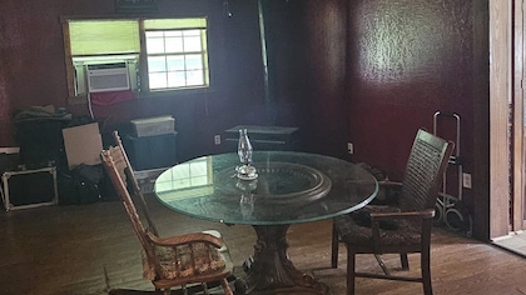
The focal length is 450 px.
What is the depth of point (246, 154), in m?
2.947
